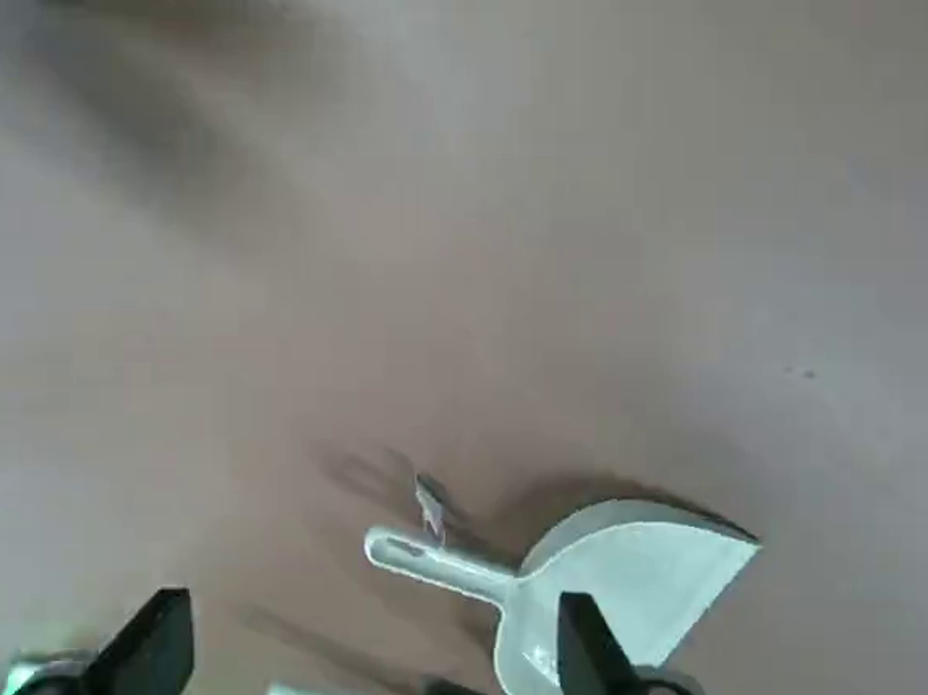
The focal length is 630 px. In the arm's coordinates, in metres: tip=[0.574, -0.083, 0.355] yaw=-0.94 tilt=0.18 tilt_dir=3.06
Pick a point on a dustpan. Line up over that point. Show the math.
Dustpan: pixel (656, 562)
Spot straight below the gripper: (463, 344)
Error right in the image ≈ 0.161 m
Error up in the image ≈ -0.177 m
Image right, in the arm's axes = (cos(yaw), sin(yaw)) = (cos(-0.94), sin(-0.94)) = (0.590, -0.808)
Image up, in the arm's axes = (-sin(yaw), cos(yaw)) = (0.808, 0.590)
Move = error right × image right + error up × image up = 0.161 × (0.590, -0.808) + (-0.177) × (0.808, 0.590) = (-0.048, -0.235) m
New position = tip + move = (0.574, -0.083) + (-0.048, -0.235) = (0.526, -0.318) m
Distance to move = √((-0.048)² + (-0.235)²) = 0.240 m
Lined up to begin with (within 0.02 m)? 0.240 ≥ 0.02, so no
